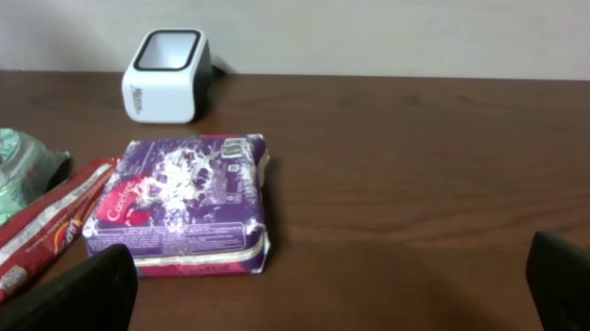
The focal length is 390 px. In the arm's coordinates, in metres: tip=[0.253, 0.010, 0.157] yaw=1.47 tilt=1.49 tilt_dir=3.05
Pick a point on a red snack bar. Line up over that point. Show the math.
Red snack bar: pixel (29, 241)
Spot straight below the gripper: below the picture
Offset right in the picture ≈ -0.224 m
Offset up in the picture ≈ 0.145 m
Picture right, in the arm's axes = (cos(yaw), sin(yaw)) = (cos(1.47), sin(1.47)) = (0.101, 0.995)
Picture up, in the arm's axes = (-sin(yaw), cos(yaw)) = (-0.995, 0.101)
Move = offset right × picture right + offset up × picture up = -0.224 × (0.101, 0.995) + 0.145 × (-0.995, 0.101) = (-0.167, -0.208) m
New position = tip + move = (0.253, 0.010) + (-0.167, -0.208) = (0.086, -0.198) m
Distance to move = √((-0.167)² + (-0.208)²) = 0.267 m
Lined up already (within 0.02 m)? 0.267 ≥ 0.02, so no
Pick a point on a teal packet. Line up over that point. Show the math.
Teal packet: pixel (10, 182)
Spot straight below the gripper: below the picture
Offset right in the picture ≈ -0.265 m
Offset up in the picture ≈ 0.192 m
Picture right, in the arm's axes = (cos(yaw), sin(yaw)) = (cos(1.47), sin(1.47)) = (0.101, 0.995)
Picture up, in the arm's axes = (-sin(yaw), cos(yaw)) = (-0.995, 0.101)
Move = offset right × picture right + offset up × picture up = -0.265 × (0.101, 0.995) + 0.192 × (-0.995, 0.101) = (-0.218, -0.244) m
New position = tip + move = (0.253, 0.010) + (-0.218, -0.244) = (0.035, -0.234) m
Distance to move = √((-0.218)² + (-0.244)²) = 0.327 m
Lined up already (within 0.02 m)? 0.327 ≥ 0.02, so no
